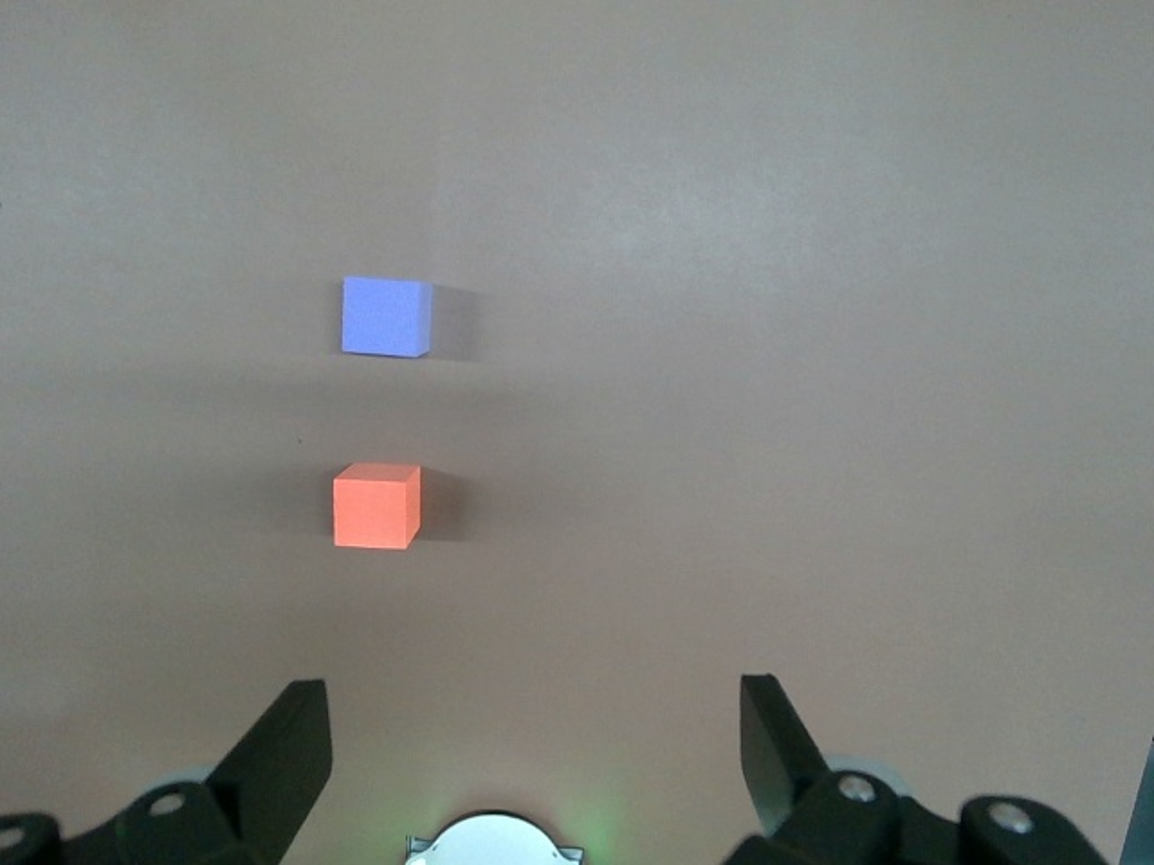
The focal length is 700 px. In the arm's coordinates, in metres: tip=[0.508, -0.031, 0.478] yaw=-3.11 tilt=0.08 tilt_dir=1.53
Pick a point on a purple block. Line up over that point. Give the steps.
Purple block: pixel (388, 318)
Where the gripper would land: (567, 399)
Gap right in the image: about -0.141 m
Gap up in the image: about 0.076 m
Image right, in the arm's axes = (cos(yaw), sin(yaw)) = (cos(-3.11), sin(-3.11)) = (-1.000, -0.032)
Image up, in the arm's axes = (-sin(yaw), cos(yaw)) = (0.032, -1.000)
Move = gap right * image right + gap up * image up = -0.141 * (-1.000, -0.032) + 0.076 * (0.032, -1.000) = (0.143, -0.071) m
Goal = tip + move = (0.508, -0.031) + (0.143, -0.071) = (0.651, -0.102) m
Length of the move = sqrt(0.143^2 + (-0.071)^2) = 0.160 m
Already lined up (within 0.02 m)? 0.160 >= 0.02, so no
